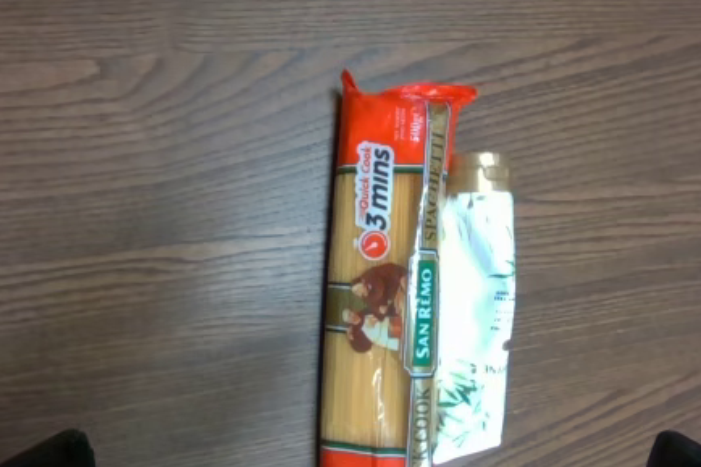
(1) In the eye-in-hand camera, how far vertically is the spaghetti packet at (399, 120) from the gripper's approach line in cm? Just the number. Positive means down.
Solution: -1.3
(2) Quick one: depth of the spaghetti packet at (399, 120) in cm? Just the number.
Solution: 33.3
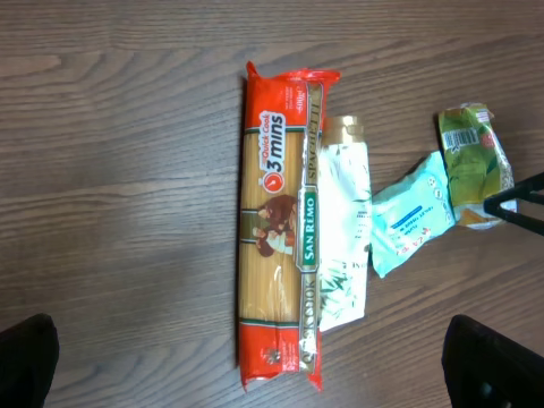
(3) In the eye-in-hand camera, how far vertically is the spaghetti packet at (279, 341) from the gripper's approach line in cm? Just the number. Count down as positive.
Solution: 19.0
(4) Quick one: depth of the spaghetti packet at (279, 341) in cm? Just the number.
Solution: 33.9
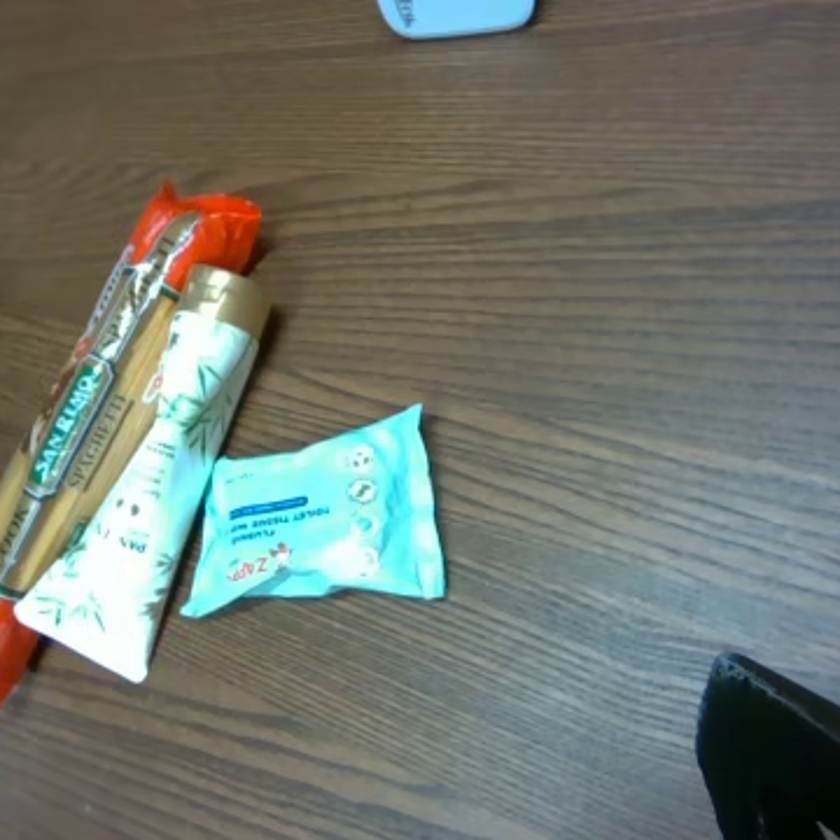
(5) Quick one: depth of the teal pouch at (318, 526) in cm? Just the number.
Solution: 34.0
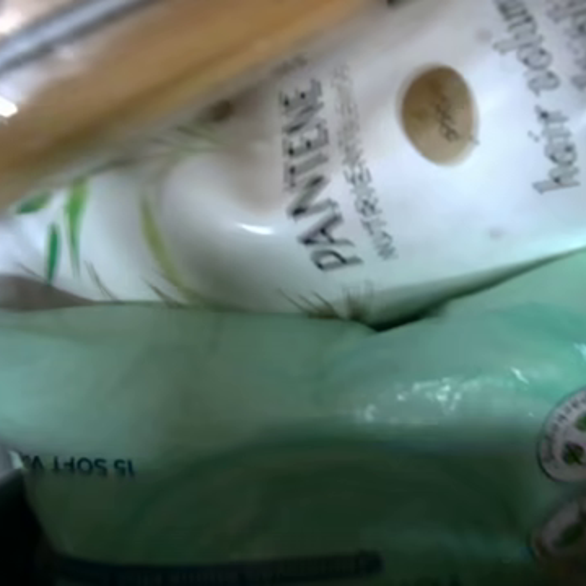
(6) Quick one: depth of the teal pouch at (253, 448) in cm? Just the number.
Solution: 6.9
